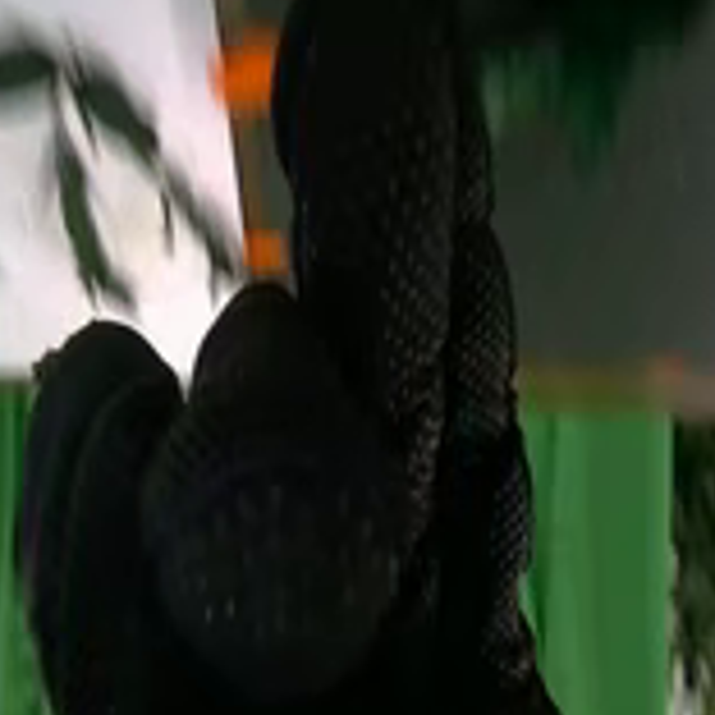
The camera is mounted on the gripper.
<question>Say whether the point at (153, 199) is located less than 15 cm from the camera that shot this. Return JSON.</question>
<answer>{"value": false}</answer>
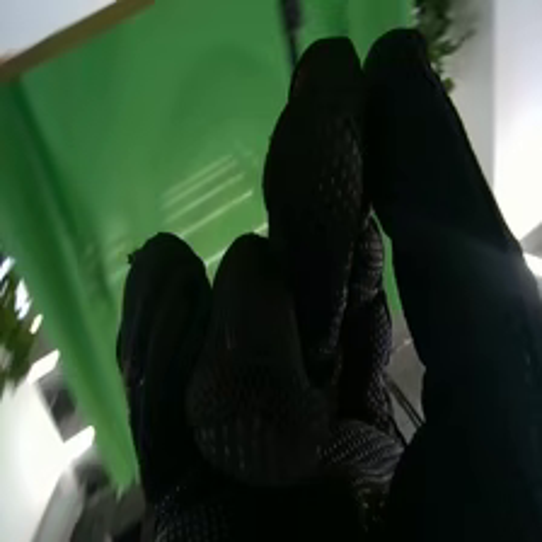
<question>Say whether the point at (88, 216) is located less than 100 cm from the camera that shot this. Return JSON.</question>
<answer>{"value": false}</answer>
